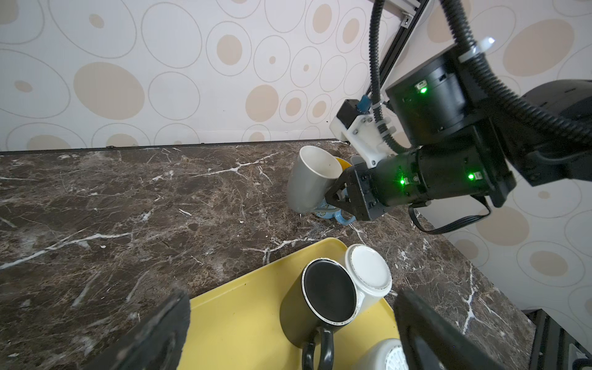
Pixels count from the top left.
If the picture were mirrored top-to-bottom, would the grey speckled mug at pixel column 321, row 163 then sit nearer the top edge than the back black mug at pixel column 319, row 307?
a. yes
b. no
b
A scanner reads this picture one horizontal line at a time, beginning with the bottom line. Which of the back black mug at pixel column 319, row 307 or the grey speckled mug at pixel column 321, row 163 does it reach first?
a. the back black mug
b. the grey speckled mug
a
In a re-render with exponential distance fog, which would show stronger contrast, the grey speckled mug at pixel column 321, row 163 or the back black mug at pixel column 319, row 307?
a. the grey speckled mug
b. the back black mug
b
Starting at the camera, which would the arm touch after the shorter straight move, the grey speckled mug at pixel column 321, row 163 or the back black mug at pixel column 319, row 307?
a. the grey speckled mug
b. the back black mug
b
